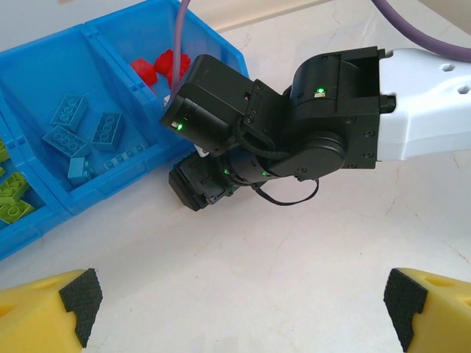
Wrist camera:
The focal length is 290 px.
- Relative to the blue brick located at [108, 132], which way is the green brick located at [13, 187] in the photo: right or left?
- left
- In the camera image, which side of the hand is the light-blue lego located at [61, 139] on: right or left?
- left
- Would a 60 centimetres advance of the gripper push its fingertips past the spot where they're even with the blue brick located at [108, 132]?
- yep
